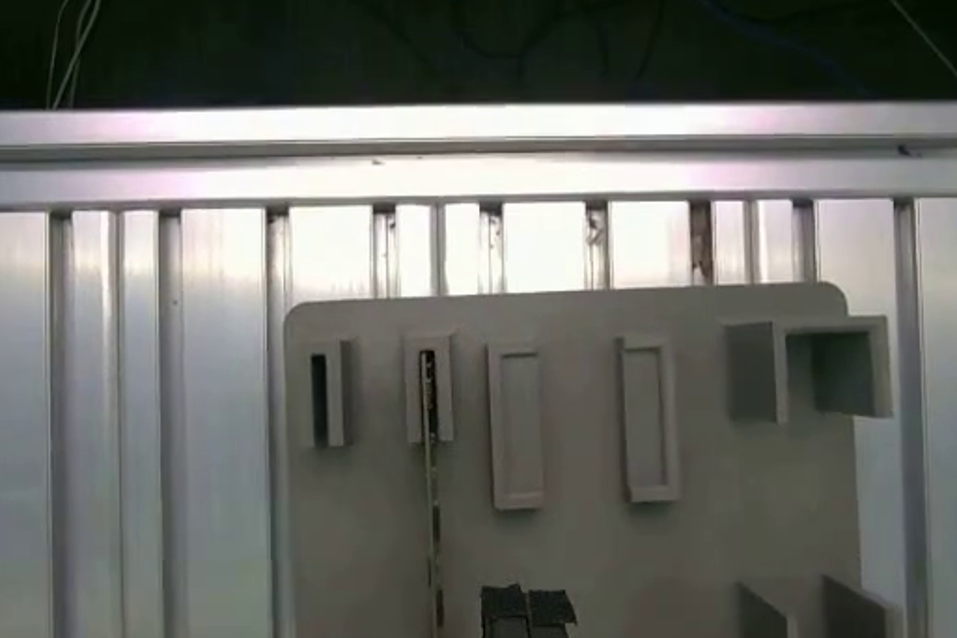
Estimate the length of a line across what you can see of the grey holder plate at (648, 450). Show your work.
True size: about 20.6 cm
Edges: (294, 518), (855, 498)
Size in pixels = sqrt((855 - 294)^2 + (518 - 498)^2) = 561 px
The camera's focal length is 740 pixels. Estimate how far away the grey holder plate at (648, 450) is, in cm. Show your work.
Depth = focal length * true size / size in pixels = 740 * 20.6 / 561 = 27.2 cm
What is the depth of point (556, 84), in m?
1.106
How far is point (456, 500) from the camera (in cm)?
26.6
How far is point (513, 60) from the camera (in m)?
1.105
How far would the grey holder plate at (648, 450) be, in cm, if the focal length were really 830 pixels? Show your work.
Depth = focal length * true size / size in pixels = 830 * 20.6 / 561 = 30.5 cm
